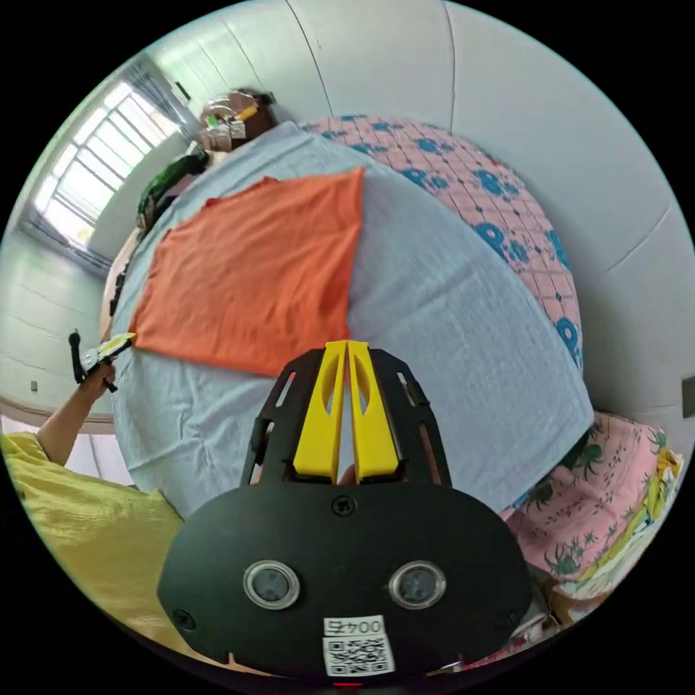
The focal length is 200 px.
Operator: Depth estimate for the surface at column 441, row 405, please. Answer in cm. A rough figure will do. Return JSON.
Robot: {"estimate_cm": 19}
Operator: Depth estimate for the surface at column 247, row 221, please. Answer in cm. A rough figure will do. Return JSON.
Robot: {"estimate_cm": 29}
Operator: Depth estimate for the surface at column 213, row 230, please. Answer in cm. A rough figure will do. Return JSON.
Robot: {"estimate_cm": 31}
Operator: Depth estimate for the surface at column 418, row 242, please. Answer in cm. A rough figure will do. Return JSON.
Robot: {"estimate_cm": 22}
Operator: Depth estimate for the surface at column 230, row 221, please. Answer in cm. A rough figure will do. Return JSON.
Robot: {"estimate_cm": 31}
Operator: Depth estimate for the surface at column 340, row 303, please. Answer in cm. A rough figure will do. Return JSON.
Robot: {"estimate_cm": 22}
